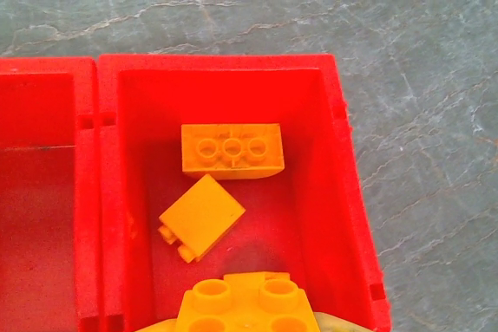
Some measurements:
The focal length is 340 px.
is the orange-yellow brick seen at column 200, row 217 left or right of the red tray seen at column 302, row 227 in this picture? Left.
Within the camera frame, is the red tray seen at column 302, row 227 situated up or down from the orange-yellow lego seen at column 221, row 151? Down.
Seen from the wrist camera, is moving the orange-yellow lego seen at column 221, row 151 toward the red tray seen at column 302, row 227 a move to the right or to the left? Right.
Looking from the orange-yellow lego seen at column 221, row 151 in the image, is the orange-yellow brick seen at column 200, row 217 up or down? Down.
